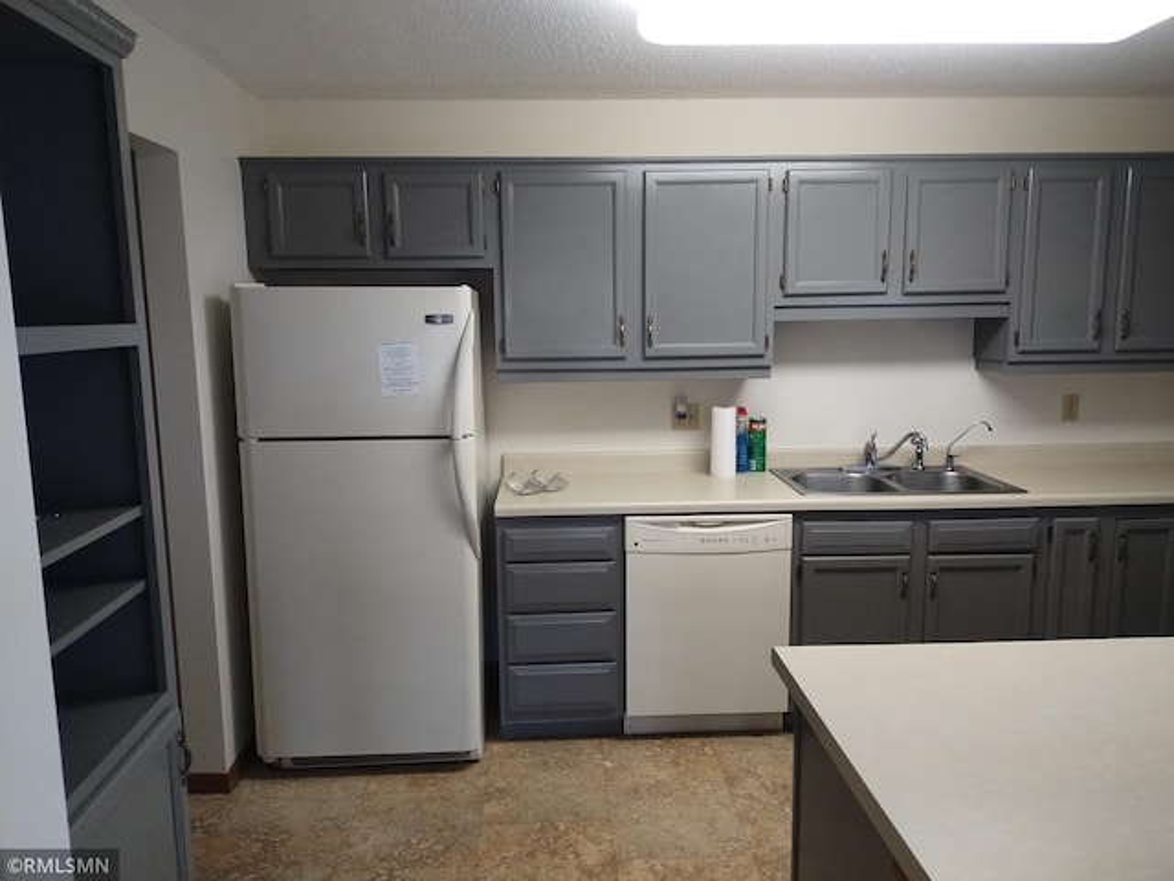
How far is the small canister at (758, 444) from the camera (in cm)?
330.1
